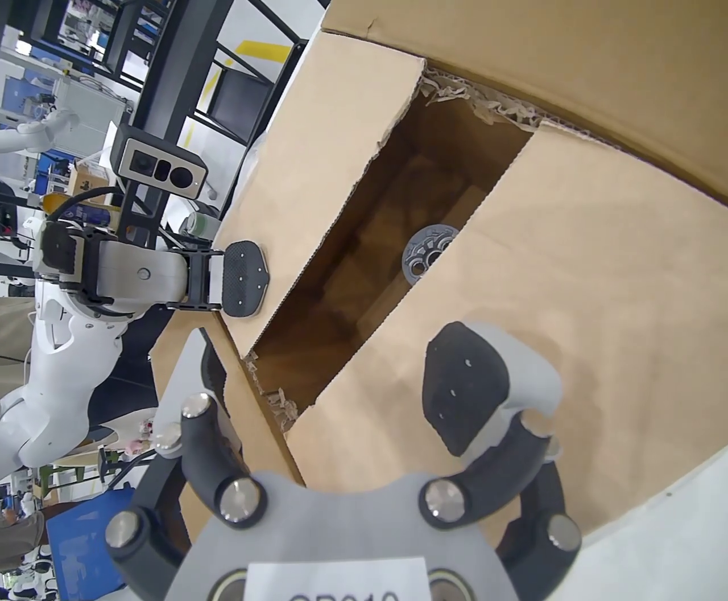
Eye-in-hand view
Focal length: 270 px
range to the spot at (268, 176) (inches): 8
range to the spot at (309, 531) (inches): 2
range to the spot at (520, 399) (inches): 3
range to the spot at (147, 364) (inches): 30
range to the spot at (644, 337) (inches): 3
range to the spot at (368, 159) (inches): 6
